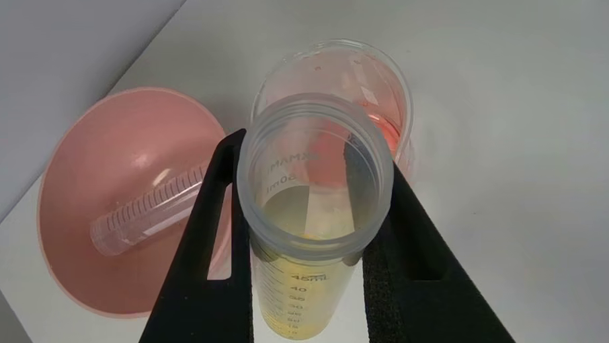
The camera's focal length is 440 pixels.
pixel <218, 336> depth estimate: 2.7 inches
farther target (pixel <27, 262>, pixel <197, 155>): pixel <27, 262>
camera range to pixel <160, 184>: 13.1 inches
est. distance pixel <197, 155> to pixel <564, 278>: 9.9 inches
